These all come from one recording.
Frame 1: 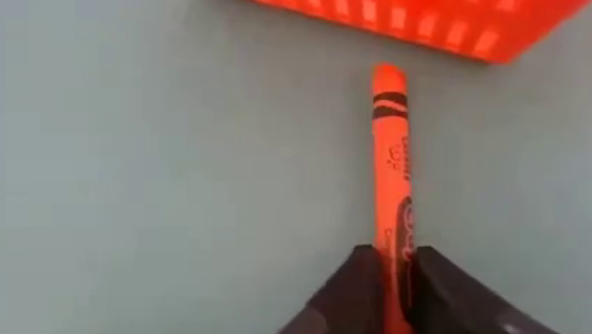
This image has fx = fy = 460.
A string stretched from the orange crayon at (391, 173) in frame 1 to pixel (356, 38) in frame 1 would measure 5 centimetres.
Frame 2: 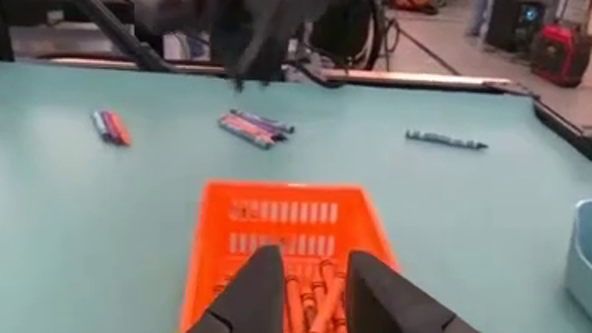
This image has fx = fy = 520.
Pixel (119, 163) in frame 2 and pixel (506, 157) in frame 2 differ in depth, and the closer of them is pixel (119, 163) in frame 2.
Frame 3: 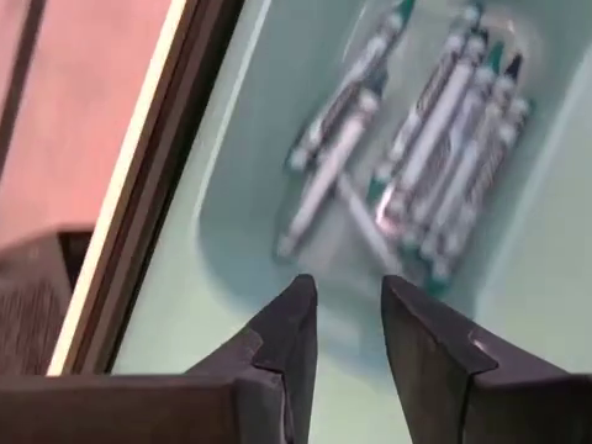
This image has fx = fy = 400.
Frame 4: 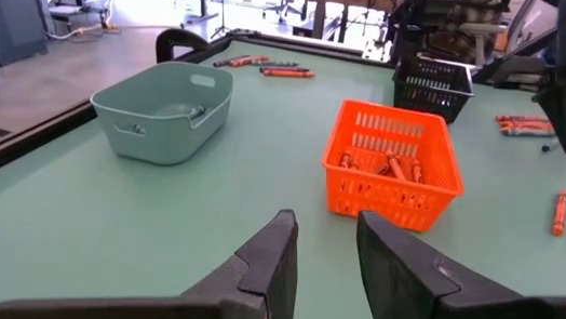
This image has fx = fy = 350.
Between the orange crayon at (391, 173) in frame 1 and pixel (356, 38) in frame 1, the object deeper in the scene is pixel (356, 38) in frame 1.
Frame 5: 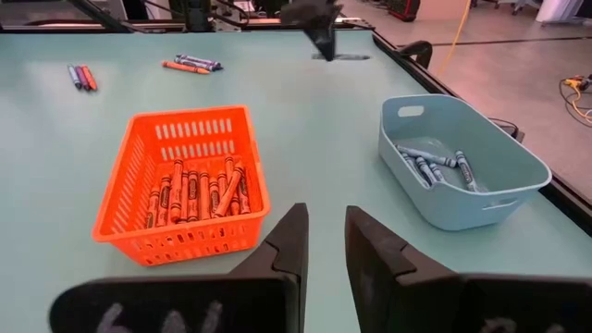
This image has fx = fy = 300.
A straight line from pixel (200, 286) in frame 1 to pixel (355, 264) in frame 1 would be 5 centimetres long.
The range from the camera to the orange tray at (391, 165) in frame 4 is 38 centimetres.
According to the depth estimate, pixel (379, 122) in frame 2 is 63 centimetres from the camera.
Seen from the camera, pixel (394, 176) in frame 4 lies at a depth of 38 centimetres.
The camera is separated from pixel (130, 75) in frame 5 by 47 centimetres.
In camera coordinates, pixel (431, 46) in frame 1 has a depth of 13 centimetres.
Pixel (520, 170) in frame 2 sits 54 centimetres from the camera.
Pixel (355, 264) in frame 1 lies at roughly 9 centimetres from the camera.
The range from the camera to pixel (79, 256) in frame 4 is 28 centimetres.
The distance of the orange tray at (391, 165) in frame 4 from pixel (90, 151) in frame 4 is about 34 centimetres.
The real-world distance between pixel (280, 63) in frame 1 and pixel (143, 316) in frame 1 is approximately 7 centimetres.
